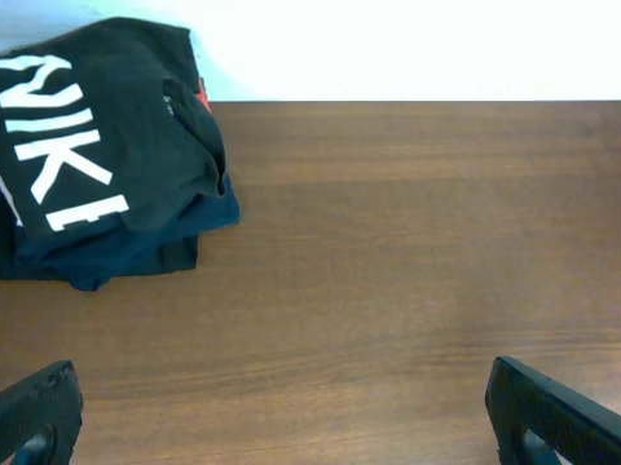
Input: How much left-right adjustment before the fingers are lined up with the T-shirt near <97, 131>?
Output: left 0.196 metres
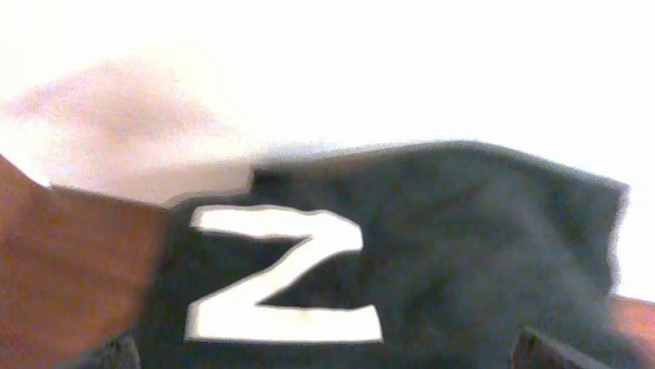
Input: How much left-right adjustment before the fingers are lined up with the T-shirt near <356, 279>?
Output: right 0.013 metres
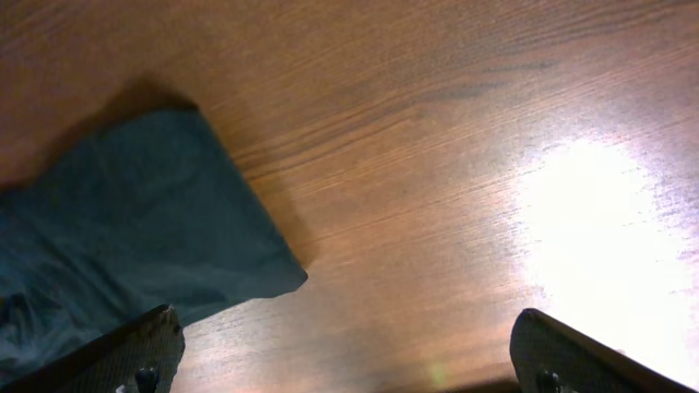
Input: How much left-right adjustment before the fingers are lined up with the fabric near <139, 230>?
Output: left 0.179 metres
